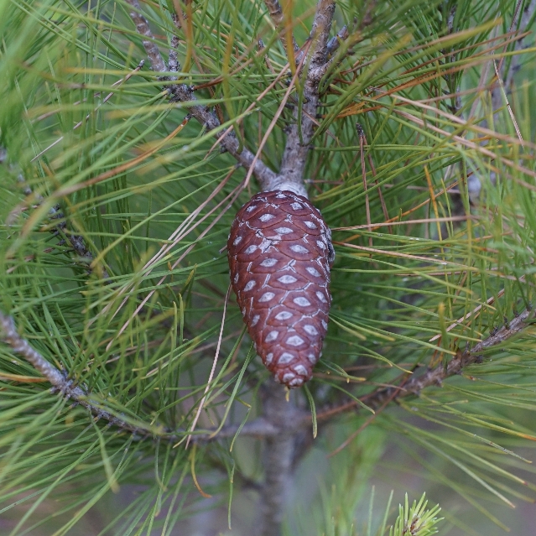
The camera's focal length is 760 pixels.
Let me know the length of the brown pine cone near (282, 281). (in inches) No need to be exact. Tell me briefly.
Answer:
End to end, the brown pine cone near (282, 281) spans about 3 inches.
i need the depth for the brown pine cone near (282, 281)
(in inches) No need to be exact. Tell me briefly.
Answer:
From the lens, the brown pine cone near (282, 281) is about 13 inches away.
